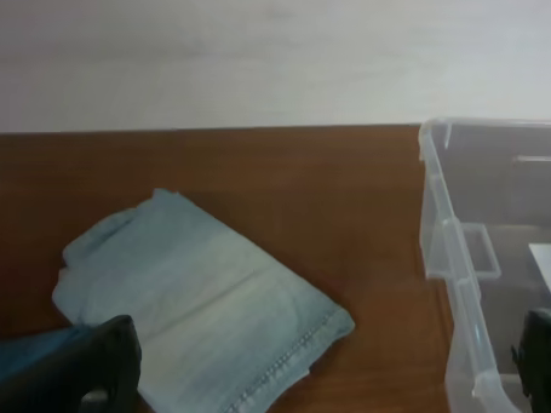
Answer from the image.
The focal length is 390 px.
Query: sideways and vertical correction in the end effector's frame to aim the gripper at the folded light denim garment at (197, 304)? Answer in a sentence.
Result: The gripper should go 11.6 cm to the left and 16.0 cm down.
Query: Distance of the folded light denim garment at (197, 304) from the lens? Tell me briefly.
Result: Estimated at 33.8 cm.
